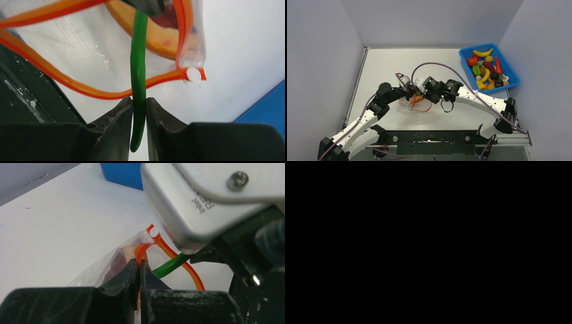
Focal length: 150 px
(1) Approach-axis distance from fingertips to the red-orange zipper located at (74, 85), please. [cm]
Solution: roughly 10.3 cm
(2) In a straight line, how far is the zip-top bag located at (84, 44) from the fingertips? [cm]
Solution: roughly 19.4 cm
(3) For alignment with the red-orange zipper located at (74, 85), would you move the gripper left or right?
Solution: left
